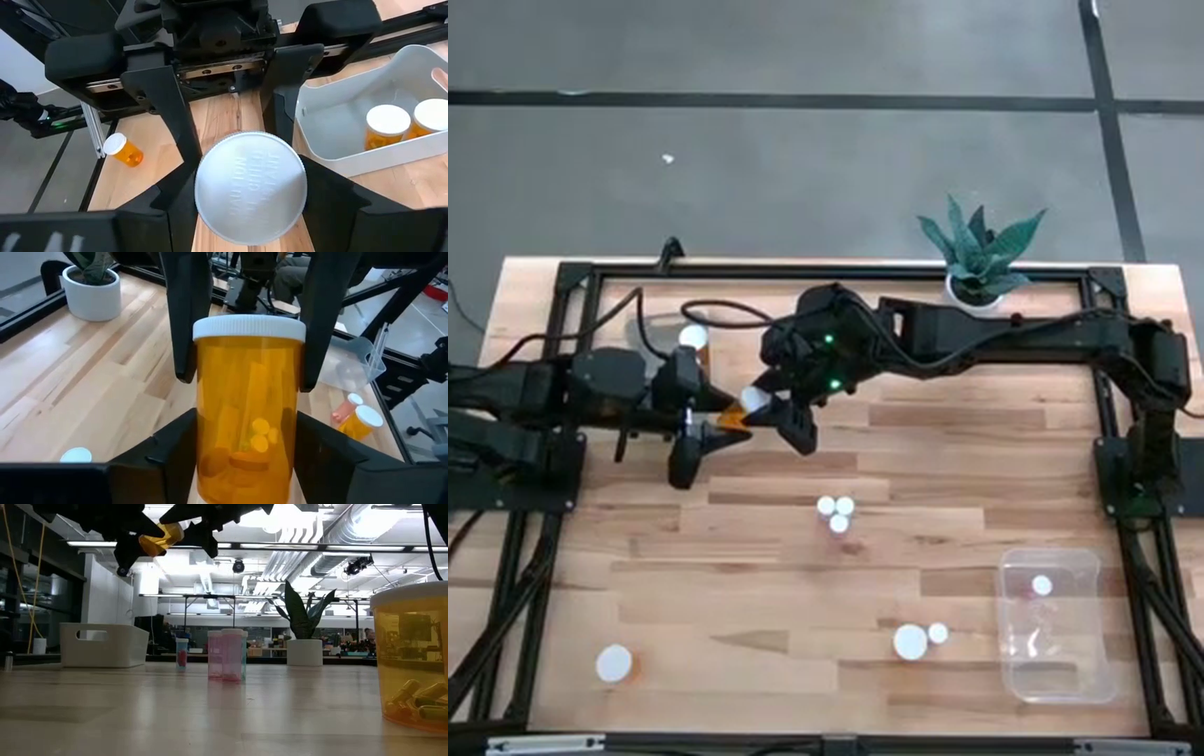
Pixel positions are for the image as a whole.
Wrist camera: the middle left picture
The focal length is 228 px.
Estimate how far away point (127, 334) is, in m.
0.466
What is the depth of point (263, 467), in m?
0.079
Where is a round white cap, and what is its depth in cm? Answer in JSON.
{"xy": [249, 327], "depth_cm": 7.6}
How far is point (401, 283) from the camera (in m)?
0.540
